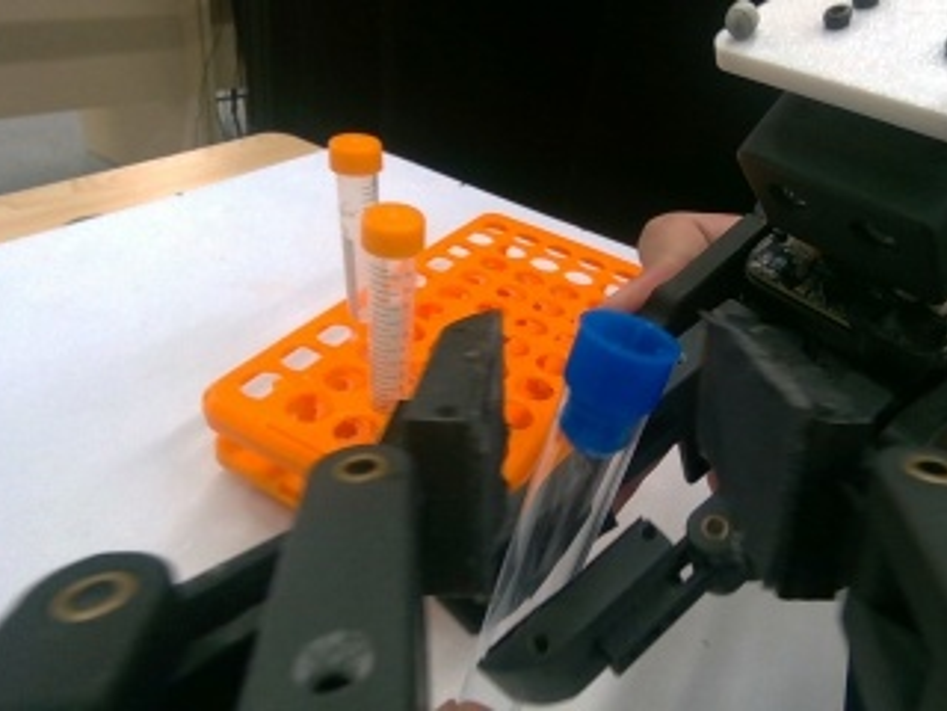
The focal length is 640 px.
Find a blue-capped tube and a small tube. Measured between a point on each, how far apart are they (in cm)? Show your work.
Blue-capped tube: pixel (622, 356), depth ≈ 9.3 cm
Small tube: pixel (353, 146), depth ≈ 25.6 cm
Difference across the image ≈ 12.0 cm
Depth difference = 25.6 - 9.3 = 16.3 cm
Total distance = √(difference across the image² + depth difference²) = √(12.0² + 16.3²) = 20.2 cm
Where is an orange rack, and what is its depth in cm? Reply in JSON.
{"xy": [288, 410], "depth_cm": 24.8}
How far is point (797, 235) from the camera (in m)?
0.146
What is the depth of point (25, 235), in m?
0.423
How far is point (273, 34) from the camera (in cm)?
128.8
